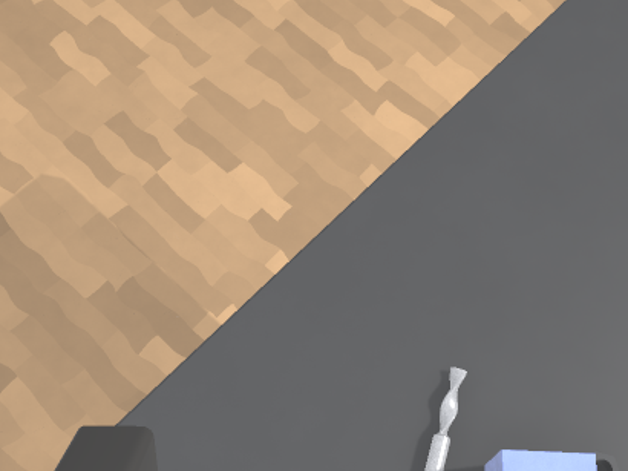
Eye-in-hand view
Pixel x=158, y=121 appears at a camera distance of 1.49 m.
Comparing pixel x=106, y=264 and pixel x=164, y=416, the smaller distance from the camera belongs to pixel x=164, y=416.
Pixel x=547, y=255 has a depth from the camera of 0.53 m.
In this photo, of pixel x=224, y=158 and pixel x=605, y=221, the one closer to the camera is pixel x=605, y=221.
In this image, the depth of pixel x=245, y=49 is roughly 1.55 m.
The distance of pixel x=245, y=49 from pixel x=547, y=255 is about 1.11 m.
